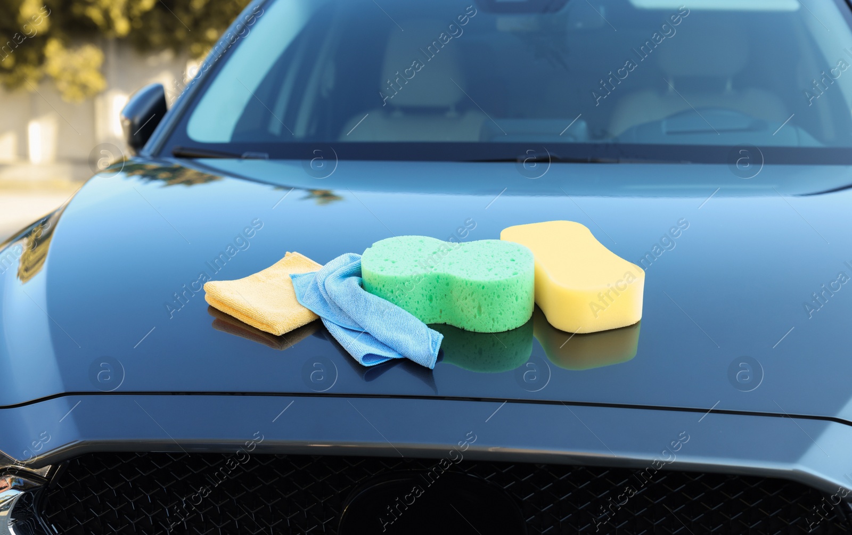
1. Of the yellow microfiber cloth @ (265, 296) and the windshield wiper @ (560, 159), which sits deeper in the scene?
The windshield wiper.
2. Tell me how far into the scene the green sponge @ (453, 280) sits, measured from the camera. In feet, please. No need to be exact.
Around 4 ft.
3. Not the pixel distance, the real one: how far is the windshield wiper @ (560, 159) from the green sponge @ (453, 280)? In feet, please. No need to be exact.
Around 2 ft.
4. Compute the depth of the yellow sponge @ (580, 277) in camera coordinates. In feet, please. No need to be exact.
Around 5 ft.
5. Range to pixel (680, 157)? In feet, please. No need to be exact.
Around 6 ft.
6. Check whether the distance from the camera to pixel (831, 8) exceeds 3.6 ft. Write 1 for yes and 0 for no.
1
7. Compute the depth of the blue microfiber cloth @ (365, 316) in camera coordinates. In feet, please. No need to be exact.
Around 4 ft.
